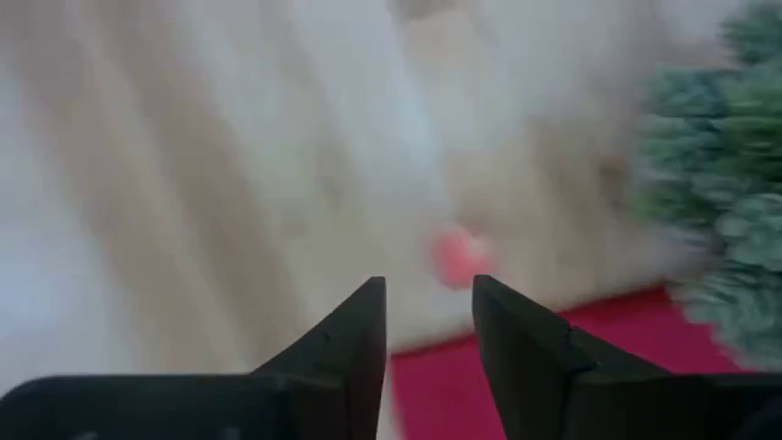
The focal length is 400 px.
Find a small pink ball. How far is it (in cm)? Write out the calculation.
Position in the image: (461, 256)
Endpoints: (437, 267), (484, 249)
Span in pixels = sqrt((484 - 437)^2 + (267 - 249)^2) = 50 px
Actual span: about 2.6 cm
Distance = focal length * actual span / span in pixels = 400 * 2.6 / 50 = 20.8 cm
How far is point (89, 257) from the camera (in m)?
0.186
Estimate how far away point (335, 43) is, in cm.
18.5
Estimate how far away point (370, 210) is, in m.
0.196
